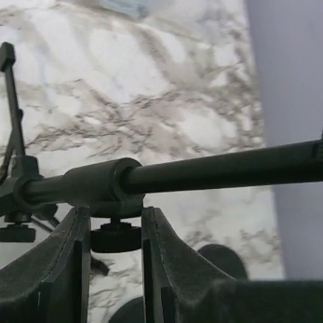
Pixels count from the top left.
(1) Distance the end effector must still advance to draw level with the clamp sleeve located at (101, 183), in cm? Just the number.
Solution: 0.6
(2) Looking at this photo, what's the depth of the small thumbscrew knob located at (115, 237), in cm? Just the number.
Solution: 13.9
